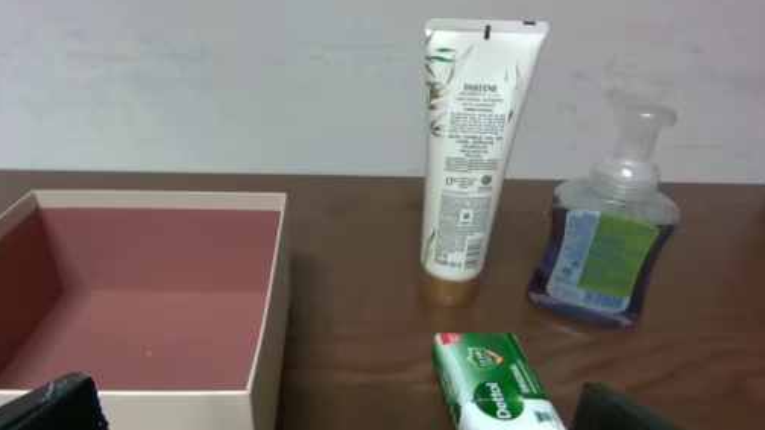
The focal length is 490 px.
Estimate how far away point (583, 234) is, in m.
0.347
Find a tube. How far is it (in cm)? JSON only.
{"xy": [480, 52], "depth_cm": 31.5}
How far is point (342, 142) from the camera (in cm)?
60.6
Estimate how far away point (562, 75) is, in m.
0.564
